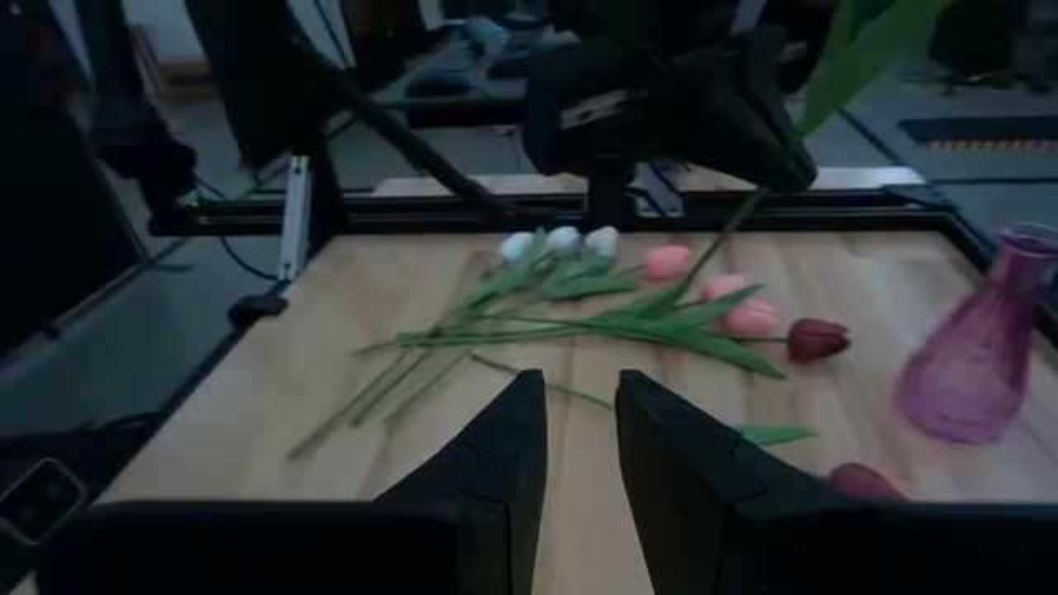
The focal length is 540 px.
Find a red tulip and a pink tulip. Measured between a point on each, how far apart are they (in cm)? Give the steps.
Red tulip: pixel (817, 339), depth ≈ 42.5 cm
Pink tulip: pixel (667, 261), depth ≈ 54.6 cm
Difference across the image ≈ 11.4 cm
Depth difference = 54.6 - 42.5 = 12.1 cm
Distance = √(difference across the image² + depth difference²) = √(11.4² + 12.1²) = 16.6 cm
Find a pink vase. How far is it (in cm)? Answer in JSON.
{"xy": [964, 380], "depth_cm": 34.8}
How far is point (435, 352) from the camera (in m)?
0.488
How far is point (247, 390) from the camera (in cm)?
46.5
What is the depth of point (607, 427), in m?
0.401
